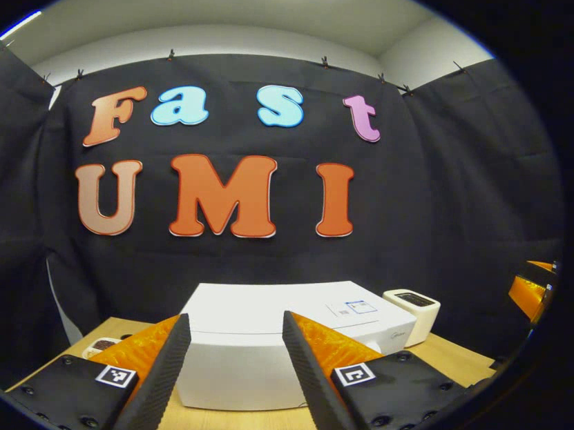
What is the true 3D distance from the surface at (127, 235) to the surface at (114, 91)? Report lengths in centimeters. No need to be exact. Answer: 77
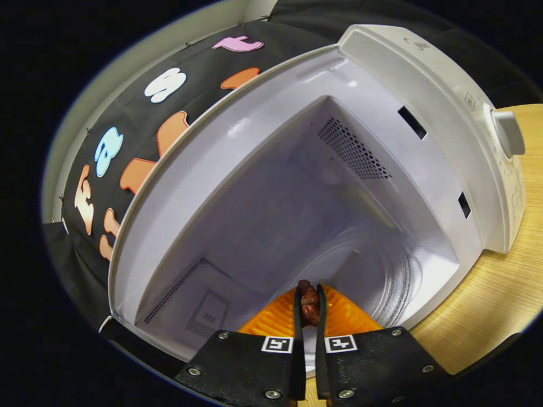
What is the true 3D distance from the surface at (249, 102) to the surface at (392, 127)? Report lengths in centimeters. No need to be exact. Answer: 7
